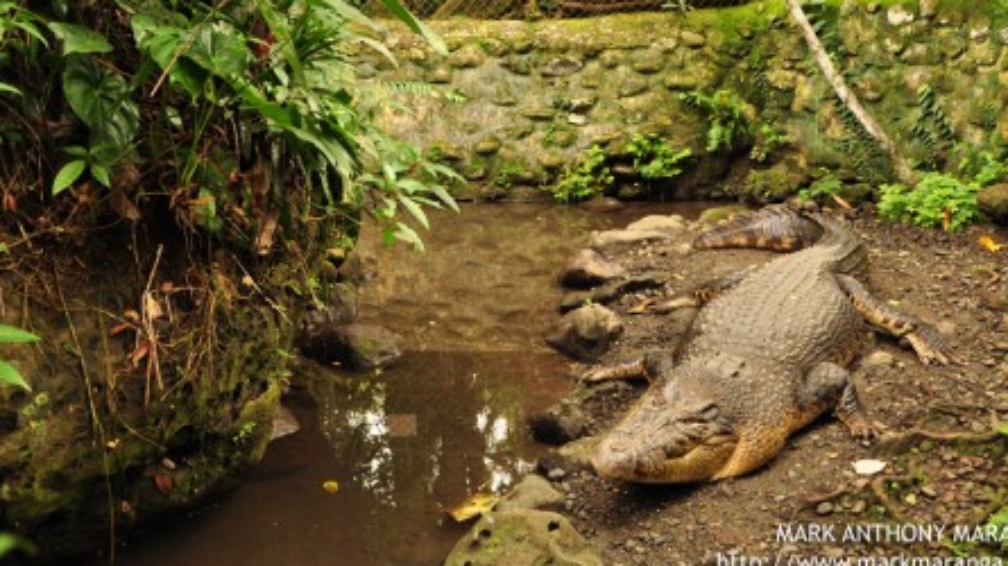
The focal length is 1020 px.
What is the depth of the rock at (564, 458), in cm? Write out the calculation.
Edges: (537, 460), (593, 453)
Actual size ≈ 23.5 cm
Apparent size = √((593 - 537)² + (460 - 453)²) = 56 px
Depth = focal length × actual size / apparent size = 1020 × 23.5 / 56 = 428.0 cm
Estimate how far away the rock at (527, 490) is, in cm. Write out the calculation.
Edges: (500, 496), (565, 498)
Actual size ≈ 24.6 cm
Apparent size = √((565 - 500)² + (498 - 496)²) = 65 px
Depth = focal length × actual size / apparent size = 1020 × 24.6 / 65 = 386.0 cm
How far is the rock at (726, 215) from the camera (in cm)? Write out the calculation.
Edges: (700, 221), (746, 208)
Actual size ≈ 33.6 cm
Apparent size = √((746 - 700)² + (221 - 208)²) = 48 px
Depth = focal length × actual size / apparent size = 1020 × 33.6 / 48 = 714.0 cm
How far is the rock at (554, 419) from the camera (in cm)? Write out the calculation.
Edges: (532, 437), (584, 411)
Actual size ≈ 25.6 cm
Apparent size = √((584 - 532)² + (437 - 411)²) = 58 px
Depth = focal length × actual size / apparent size = 1020 × 25.6 / 58 = 450.2 cm
